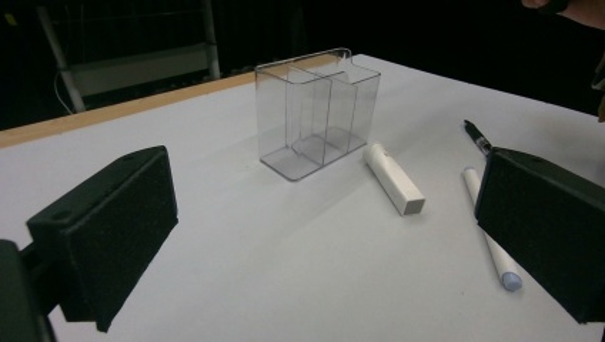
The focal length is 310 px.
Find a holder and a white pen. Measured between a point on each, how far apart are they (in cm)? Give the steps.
Holder: pixel (316, 90), depth ≈ 27.0 cm
White pen: pixel (512, 284), depth ≈ 21.3 cm
Gap in the image plane ≈ 20.1 cm
Depth gap = 27.0 - 21.3 = 5.7 cm
Straight-line distance = √(gap in the image plane² + depth gap²) = √(20.1² + 5.7²) = 20.9 cm
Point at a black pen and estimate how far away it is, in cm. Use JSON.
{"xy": [481, 143], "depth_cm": 37.6}
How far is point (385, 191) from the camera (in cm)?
30.5
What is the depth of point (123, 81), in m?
1.730
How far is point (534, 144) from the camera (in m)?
0.391
